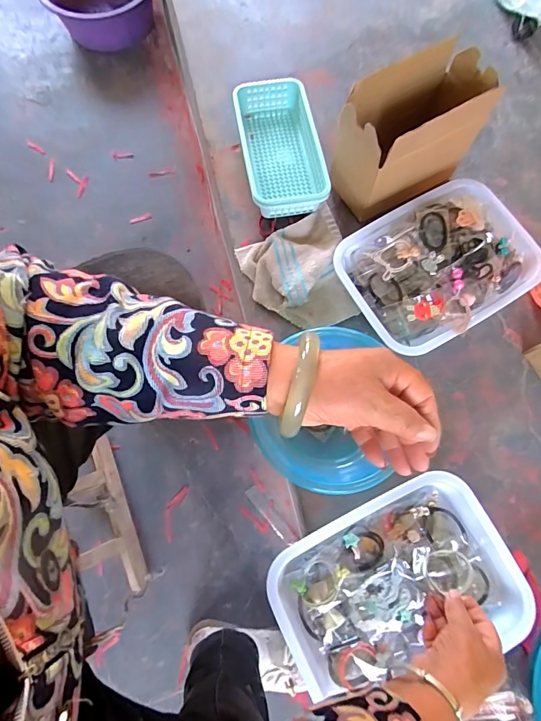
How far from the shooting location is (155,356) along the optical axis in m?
0.261

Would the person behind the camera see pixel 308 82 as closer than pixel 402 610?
No

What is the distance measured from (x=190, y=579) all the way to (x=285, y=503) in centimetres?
21.4

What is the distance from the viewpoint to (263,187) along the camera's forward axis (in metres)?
0.666

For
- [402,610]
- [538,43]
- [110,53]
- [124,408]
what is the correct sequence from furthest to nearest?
[110,53], [538,43], [402,610], [124,408]

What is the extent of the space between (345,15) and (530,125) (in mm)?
428

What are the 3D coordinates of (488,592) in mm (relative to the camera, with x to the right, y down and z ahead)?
(278, 297, 504)

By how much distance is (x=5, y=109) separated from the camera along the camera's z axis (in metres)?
1.036

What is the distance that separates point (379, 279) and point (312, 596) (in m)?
0.444

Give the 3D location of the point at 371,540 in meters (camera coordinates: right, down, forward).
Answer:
(0.136, 0.242, 0.530)

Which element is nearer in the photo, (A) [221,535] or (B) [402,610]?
(B) [402,610]

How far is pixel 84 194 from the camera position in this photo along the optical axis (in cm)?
93.4

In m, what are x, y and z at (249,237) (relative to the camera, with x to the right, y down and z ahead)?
(-0.036, -0.212, 0.682)

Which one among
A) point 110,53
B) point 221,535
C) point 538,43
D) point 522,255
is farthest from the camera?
point 110,53

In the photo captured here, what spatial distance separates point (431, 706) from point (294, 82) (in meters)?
0.871

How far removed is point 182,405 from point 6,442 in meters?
0.104

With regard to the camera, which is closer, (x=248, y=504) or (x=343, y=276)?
(x=343, y=276)

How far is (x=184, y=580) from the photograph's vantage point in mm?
707

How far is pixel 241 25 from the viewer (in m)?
0.806

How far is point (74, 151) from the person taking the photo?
0.978 meters

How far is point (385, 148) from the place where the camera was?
1.754 feet

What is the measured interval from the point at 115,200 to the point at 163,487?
0.676 m

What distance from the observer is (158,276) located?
353mm
